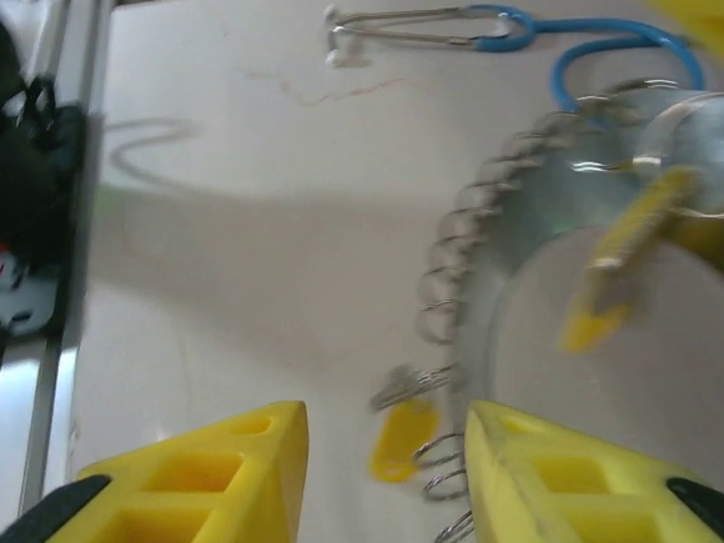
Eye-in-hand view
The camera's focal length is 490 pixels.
**Question:** Moving at the same steady speed straight from the camera, which could the gripper reach first, the blue-tubed stethoscope or the yellow key located at column 412, row 420? Answer in JSON.
**Answer:** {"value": "the yellow key"}

**Question:** If a strip of tape covers one side edge of the picture far enough to hide the yellow key located at column 412, row 420 but not the blue-tubed stethoscope, which edge is it on: right or left? Answer in JSON.
**Answer:** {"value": "left"}

**Question:** A caption banner slides in from one edge of the photo. From which edge, bottom or top, must it come to cover the yellow key located at column 412, row 420 before the blue-tubed stethoscope? Answer in JSON.
**Answer:** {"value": "bottom"}

**Question:** Wiping the photo from its left edge toward its right edge, which gets reached sooner, the yellow key located at column 412, row 420 or the blue-tubed stethoscope? Answer in JSON.
**Answer:** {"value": "the yellow key"}

